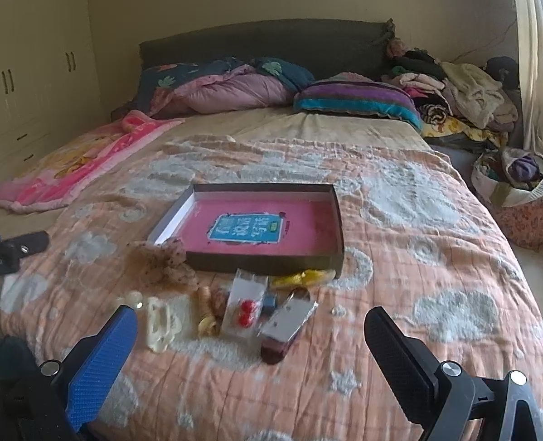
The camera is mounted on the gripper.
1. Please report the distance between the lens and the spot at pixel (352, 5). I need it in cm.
169.9
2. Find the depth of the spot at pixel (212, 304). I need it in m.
0.346
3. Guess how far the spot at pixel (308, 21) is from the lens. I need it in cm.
183.2
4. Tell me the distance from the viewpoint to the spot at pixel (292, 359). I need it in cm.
29.0
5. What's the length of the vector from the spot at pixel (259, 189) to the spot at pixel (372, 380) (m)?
0.425
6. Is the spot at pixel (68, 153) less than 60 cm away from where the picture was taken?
no
